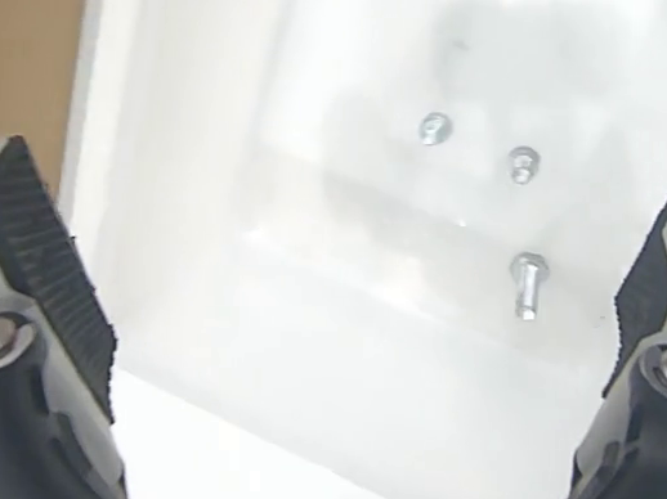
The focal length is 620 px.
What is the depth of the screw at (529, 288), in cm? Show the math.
True span ≈ 2.7 cm
Endpoints: (529, 252), (529, 319)
Span in the image = 319 − 252 = 67 px
Depth = focal length × true span ÷ span in the image = 620 × 2.7 ÷ 67 = 25.0 cm
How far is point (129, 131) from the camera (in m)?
0.303
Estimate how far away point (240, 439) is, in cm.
33.4
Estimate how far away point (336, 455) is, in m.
0.319
